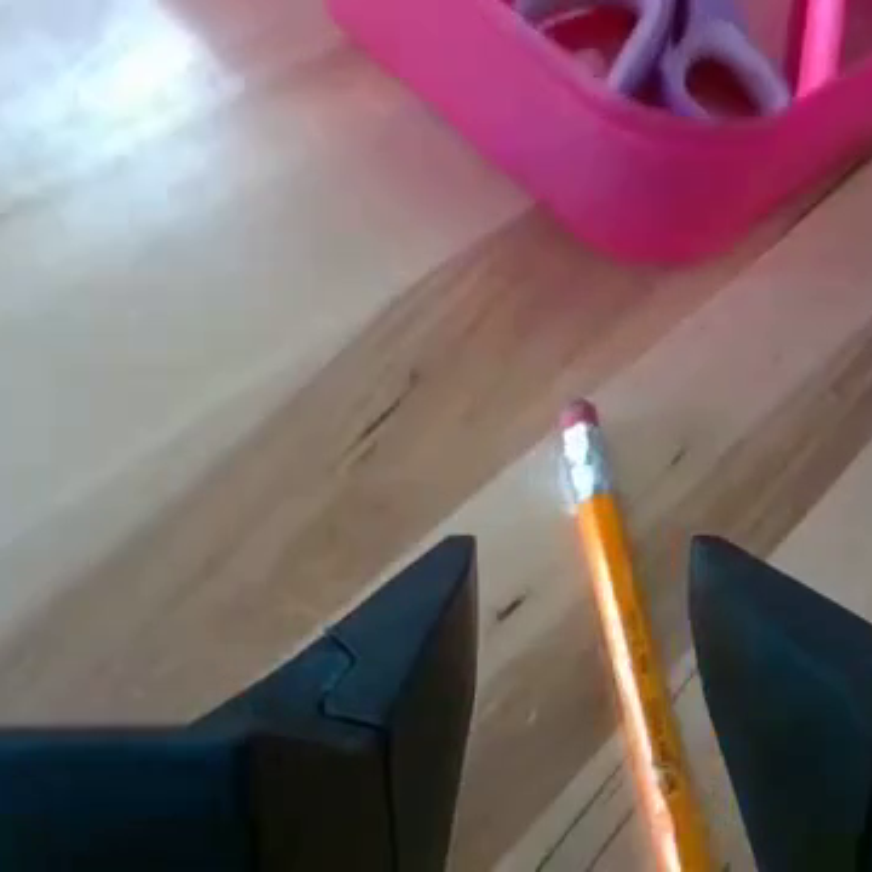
Tell me the up/down offset of the orange pencil at <618, 616> relative to the end effector's line of sight in the wrist image. Answer in centimeters.
1.5 down
How far do I need to slide sideways to line up with the orange pencil at <618, 616>, in centimeters?
0.6 right
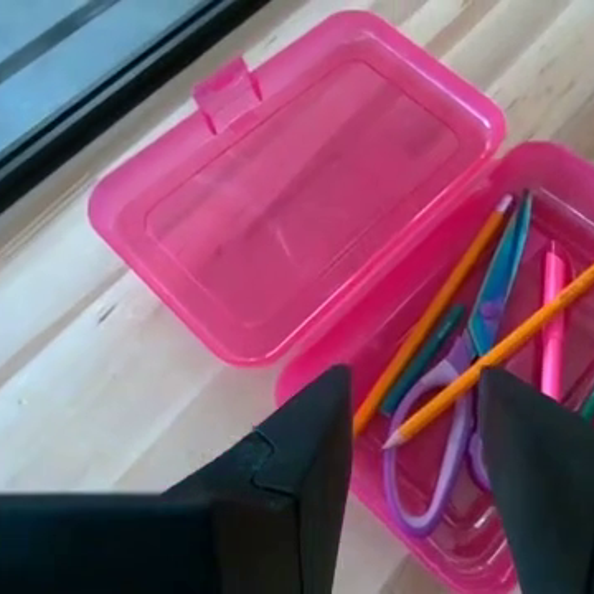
How far do I need to slide sideways to line up with the box at <388, 282>, in centimeters?
0.3 left
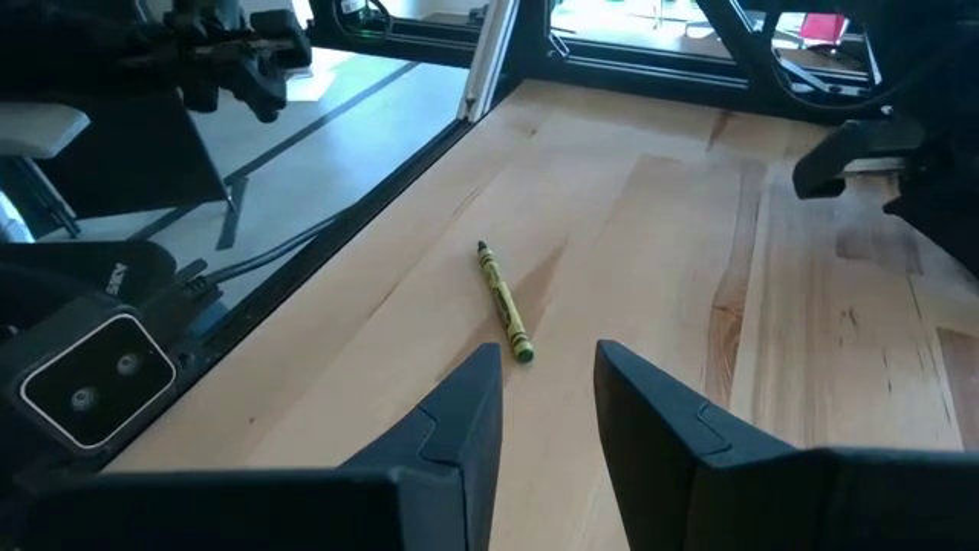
How far do I need to slide sideways to line up with the green crayon at <504, 300>, in centimeters?
0.8 left
